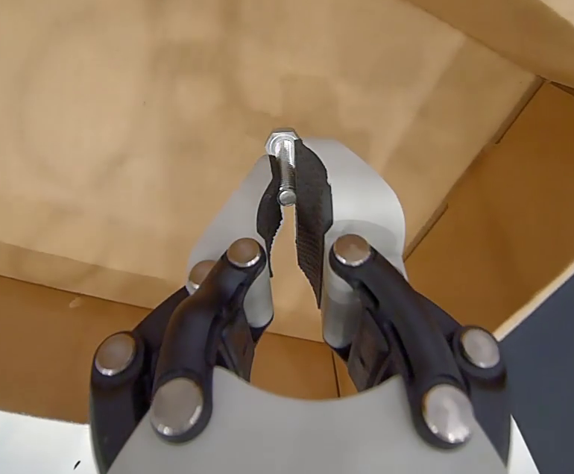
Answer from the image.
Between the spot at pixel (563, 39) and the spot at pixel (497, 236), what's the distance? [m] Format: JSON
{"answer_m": 0.089}

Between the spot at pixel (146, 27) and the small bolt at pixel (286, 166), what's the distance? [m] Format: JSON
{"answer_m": 0.070}

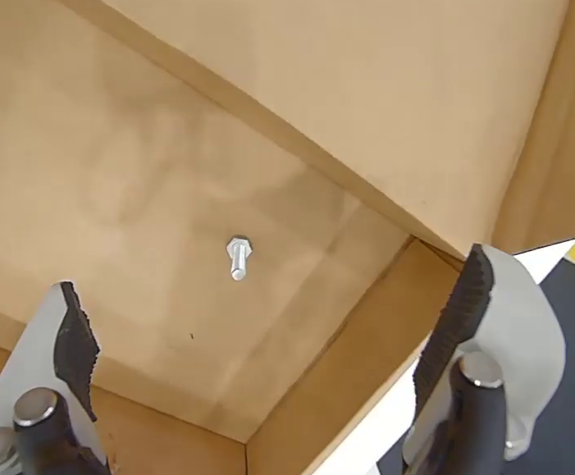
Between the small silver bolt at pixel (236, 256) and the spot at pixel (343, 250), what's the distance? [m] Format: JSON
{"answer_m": 0.066}

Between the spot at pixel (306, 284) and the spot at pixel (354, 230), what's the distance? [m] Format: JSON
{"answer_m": 0.046}

